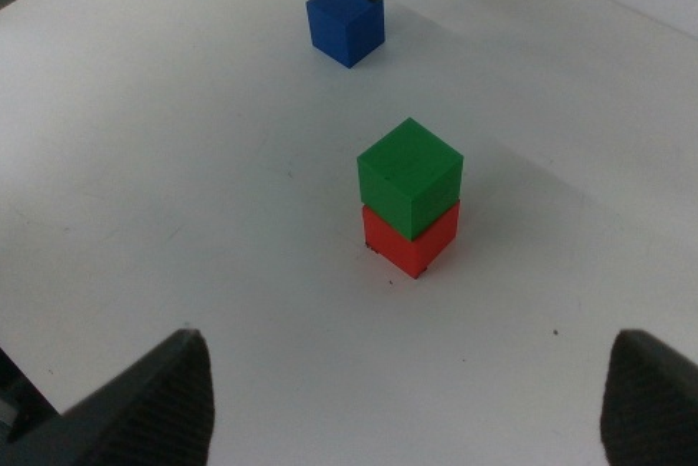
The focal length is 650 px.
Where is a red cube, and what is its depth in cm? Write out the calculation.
Pixel: (409, 253)
Endpoints: (368, 242), (452, 239)
Size in the image = √((452 − 368)² + (242 − 239)²) = 84 px
Actual size ≈ 6.3 cm
Depth = focal length × actual size / size in the image = 650 × 6.3 / 84 = 48.8 cm
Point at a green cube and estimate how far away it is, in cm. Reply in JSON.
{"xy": [409, 165], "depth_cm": 40.0}
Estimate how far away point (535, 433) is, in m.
0.411
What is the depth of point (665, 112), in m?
0.559
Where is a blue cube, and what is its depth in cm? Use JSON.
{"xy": [346, 16], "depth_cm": 55.9}
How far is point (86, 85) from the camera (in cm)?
59.5
